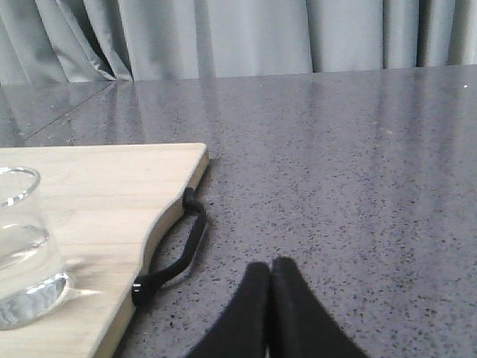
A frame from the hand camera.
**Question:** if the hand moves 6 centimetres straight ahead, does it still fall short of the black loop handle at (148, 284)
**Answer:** Yes.

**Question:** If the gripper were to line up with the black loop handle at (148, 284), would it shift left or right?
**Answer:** Left.

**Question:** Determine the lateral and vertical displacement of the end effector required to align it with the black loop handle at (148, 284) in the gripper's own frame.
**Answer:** 6.5 centimetres to the left, then 6.3 centimetres down.

